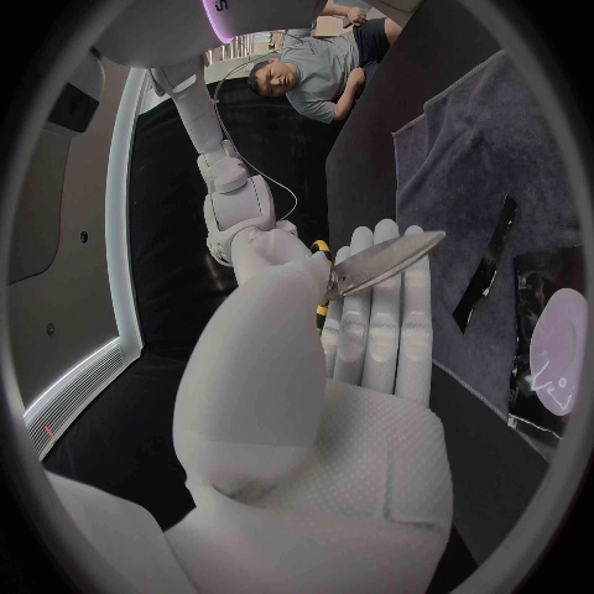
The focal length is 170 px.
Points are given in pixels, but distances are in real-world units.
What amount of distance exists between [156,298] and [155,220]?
529mm

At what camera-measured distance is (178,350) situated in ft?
4.249

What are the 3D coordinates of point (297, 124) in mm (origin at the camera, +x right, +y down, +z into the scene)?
(-20, -1116, 1069)

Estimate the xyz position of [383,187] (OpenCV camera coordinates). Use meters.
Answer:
(0.166, -0.178, 0.284)

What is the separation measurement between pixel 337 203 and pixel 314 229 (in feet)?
2.457

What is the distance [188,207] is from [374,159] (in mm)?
1286

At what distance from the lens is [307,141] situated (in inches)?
43.87

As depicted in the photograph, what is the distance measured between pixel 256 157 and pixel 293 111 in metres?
0.453

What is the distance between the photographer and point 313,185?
1193mm

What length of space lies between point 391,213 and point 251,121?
1.312 meters

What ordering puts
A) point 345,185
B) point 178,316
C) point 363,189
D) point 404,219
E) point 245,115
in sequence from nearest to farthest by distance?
point 404,219 < point 363,189 < point 345,185 < point 245,115 < point 178,316

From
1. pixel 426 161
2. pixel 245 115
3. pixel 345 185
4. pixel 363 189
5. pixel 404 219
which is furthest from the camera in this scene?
pixel 245 115

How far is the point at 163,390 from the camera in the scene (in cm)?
89.4

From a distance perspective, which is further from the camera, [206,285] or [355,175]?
[206,285]

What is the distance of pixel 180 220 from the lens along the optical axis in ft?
3.424

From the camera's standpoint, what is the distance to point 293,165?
1136 millimetres

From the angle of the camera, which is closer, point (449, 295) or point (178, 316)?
point (449, 295)

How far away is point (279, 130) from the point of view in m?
1.053

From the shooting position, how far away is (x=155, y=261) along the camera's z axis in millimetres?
1065

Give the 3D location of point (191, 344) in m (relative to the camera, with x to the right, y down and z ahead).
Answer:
(-0.984, 0.336, 1.308)

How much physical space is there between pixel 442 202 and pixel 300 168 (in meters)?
1.231

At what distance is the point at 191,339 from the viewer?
4.283 feet

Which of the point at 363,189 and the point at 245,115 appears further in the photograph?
the point at 245,115
